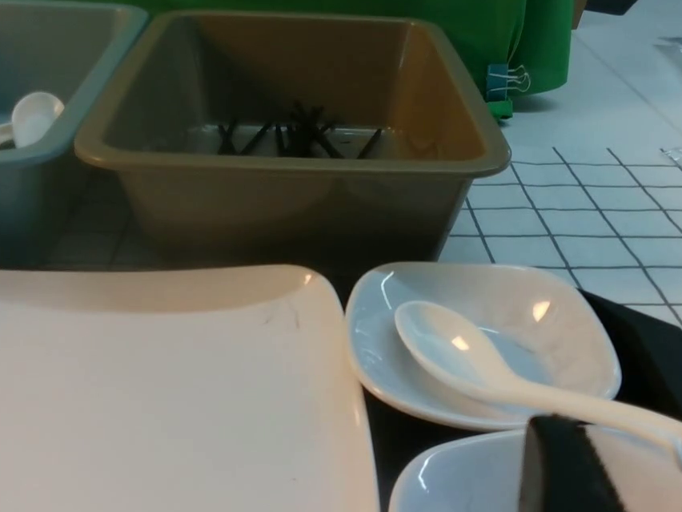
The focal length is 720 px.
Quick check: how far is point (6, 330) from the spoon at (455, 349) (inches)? 8.8 inches
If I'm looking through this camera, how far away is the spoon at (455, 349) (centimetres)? 36.3 centimetres
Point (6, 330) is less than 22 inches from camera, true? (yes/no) Yes
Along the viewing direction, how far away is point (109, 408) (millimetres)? 325 millimetres
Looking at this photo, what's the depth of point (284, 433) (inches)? 12.3 inches
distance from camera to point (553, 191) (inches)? 21.3 inches
